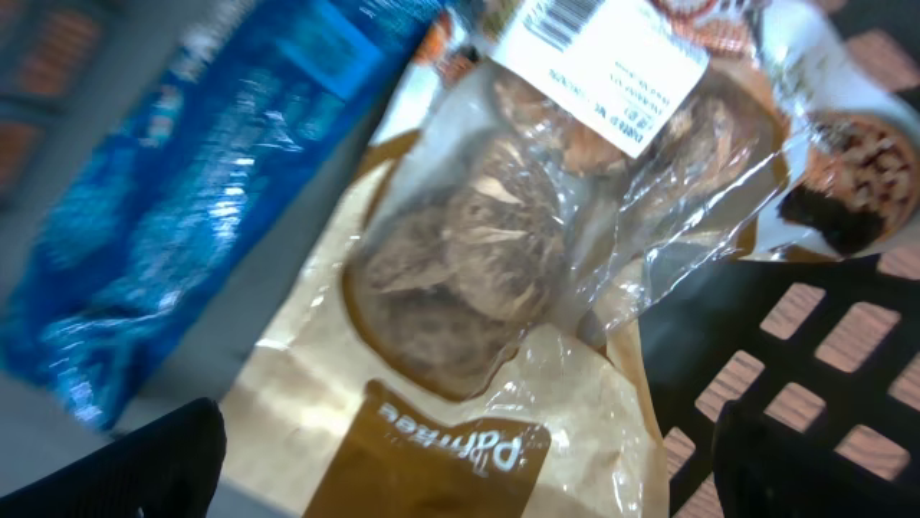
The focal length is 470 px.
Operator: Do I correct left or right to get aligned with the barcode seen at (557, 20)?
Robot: Right.
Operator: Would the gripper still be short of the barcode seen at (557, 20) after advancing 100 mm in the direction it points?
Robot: no
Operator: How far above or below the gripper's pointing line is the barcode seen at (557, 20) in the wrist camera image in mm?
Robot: 75 mm up.
